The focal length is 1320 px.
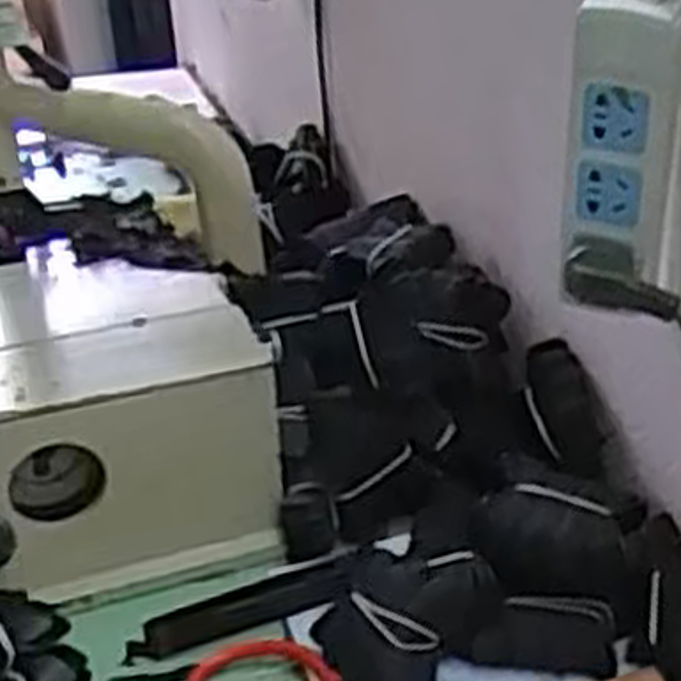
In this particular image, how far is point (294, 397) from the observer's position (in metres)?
0.91

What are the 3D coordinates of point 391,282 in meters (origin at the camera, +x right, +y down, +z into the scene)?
(0.035, -0.039, 0.893)

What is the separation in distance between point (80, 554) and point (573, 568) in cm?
31.5

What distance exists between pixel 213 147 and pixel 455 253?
0.19m

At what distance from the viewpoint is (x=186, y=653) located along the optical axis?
32.06 inches

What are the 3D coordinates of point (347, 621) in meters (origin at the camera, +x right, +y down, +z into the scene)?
(0.005, 0.169, 0.797)

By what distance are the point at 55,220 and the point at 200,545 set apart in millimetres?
294

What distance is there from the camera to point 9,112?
95.7cm

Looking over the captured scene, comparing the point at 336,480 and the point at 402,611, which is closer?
the point at 402,611

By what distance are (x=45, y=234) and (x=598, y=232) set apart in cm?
47.8

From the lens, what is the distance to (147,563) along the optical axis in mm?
870

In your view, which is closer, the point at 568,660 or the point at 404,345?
the point at 568,660

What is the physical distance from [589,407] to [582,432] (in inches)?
0.63

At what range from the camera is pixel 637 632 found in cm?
75.3

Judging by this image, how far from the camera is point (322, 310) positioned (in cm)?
92.0

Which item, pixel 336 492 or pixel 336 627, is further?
pixel 336 492

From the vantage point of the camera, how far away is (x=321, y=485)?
89.3 cm

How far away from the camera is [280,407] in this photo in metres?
0.89

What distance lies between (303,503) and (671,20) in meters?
0.42

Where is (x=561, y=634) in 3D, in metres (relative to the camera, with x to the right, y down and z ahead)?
(0.129, 0.171, 0.763)

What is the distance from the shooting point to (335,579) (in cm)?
83.7
